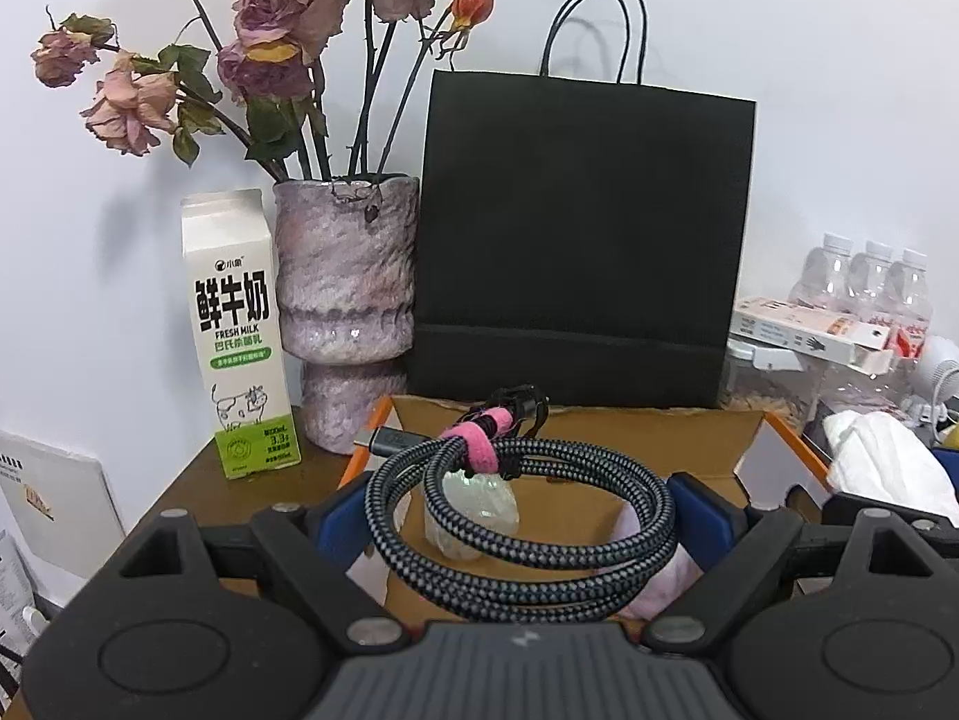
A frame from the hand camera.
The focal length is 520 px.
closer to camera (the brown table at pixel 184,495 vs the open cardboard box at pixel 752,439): the brown table
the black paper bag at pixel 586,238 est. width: 249 millimetres
